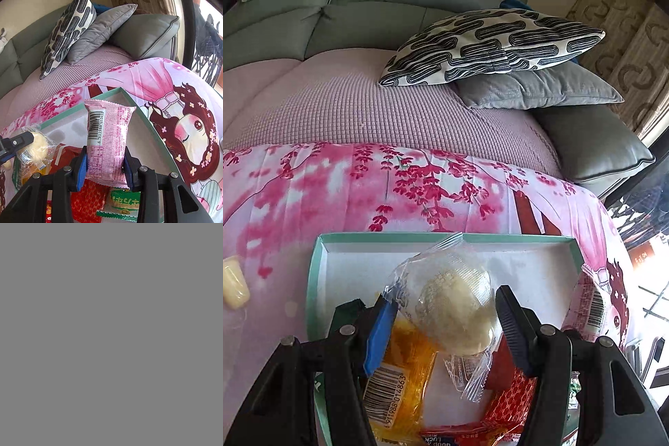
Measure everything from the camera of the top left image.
For this image, determine the depth of the red patterned packet near (x=88, y=201). I need it in m. Leave out the unit.

0.104

For this image, determine the depth of the green packet near (x=124, y=199). I need it in m. Leave out the unit.

0.093

For this image, determine the depth of the pink snack packet near (x=108, y=140). I need it in m. Leave out the unit.

0.099

For this image, determine the depth of point (x=186, y=163). I need it in m. Leave out the unit.

0.118

For this image, determine the depth of point (x=99, y=99). I need it in m. Leave out the unit.

0.208

For this image, determine the depth of point (x=63, y=96). I need it in m. Leave out the unit.

0.276

From where this photo was taken, how far away is point (x=27, y=143) (m)? Leave out the unit.

0.108

